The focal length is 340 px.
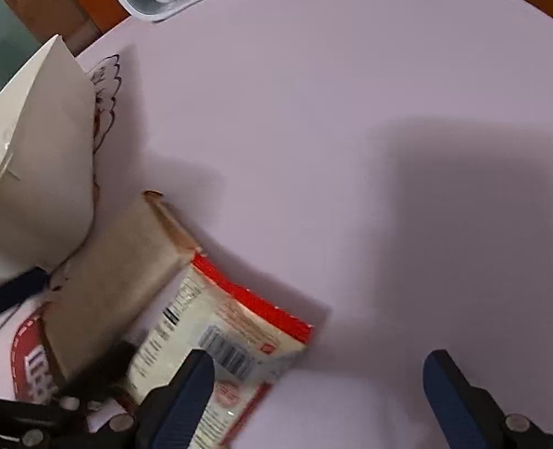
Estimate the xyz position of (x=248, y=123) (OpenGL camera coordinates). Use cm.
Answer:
(-1.8, 6.2, -20.0)

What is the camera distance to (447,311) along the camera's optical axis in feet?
0.381

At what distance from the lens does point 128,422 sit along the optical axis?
0.070 m

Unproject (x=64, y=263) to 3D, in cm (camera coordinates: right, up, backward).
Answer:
(-15.5, -2.3, -20.9)

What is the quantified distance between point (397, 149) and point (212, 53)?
192 mm

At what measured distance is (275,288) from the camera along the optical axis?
14.5 cm

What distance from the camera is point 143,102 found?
26.3 cm

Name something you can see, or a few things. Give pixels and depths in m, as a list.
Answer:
- packet [218,347]: 0.125 m

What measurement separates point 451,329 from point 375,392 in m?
0.039

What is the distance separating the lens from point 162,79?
272 millimetres

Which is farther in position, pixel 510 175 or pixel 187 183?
pixel 187 183

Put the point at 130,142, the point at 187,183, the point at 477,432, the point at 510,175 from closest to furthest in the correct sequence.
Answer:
the point at 477,432 → the point at 510,175 → the point at 187,183 → the point at 130,142

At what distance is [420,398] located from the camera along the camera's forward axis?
0.105 m

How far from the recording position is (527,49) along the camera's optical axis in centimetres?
16.3

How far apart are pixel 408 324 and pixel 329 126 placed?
11.2cm

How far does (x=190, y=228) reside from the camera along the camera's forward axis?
178mm

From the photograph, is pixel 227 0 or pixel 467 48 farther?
pixel 227 0

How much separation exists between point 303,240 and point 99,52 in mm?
469
